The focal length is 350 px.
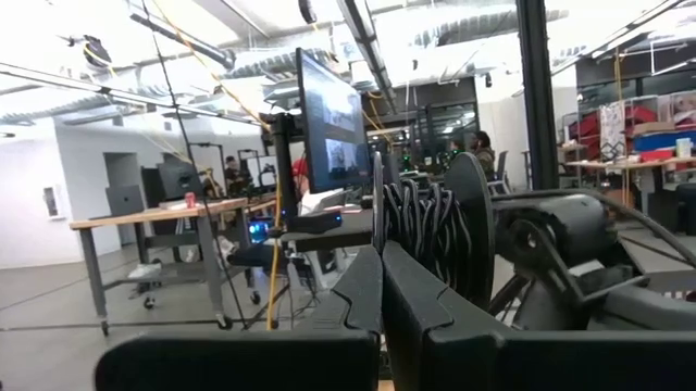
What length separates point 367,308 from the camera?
0.065 metres

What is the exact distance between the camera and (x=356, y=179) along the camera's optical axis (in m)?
1.446

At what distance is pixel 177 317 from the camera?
2994 millimetres

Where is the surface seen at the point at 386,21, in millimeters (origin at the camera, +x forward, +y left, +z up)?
(4080, -415, 2072)

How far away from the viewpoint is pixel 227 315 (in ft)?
9.373

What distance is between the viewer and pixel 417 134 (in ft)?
18.055

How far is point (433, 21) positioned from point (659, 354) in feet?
15.301

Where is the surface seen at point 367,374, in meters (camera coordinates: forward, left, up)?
(0.035, -0.002, -0.018)

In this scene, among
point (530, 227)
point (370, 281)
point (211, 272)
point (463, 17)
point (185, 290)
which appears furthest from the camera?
point (463, 17)

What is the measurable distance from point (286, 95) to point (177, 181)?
2.238 meters

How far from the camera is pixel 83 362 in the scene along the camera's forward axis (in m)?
2.411

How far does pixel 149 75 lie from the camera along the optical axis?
4.548 m

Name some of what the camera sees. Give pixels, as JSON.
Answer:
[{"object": "wound spool", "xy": [435, 235]}]

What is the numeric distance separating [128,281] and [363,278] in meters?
3.592

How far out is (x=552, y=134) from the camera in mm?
612

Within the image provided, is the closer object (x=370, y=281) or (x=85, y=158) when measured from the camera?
(x=370, y=281)

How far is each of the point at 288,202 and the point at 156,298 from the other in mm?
3096

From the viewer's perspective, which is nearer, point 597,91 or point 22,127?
point 22,127
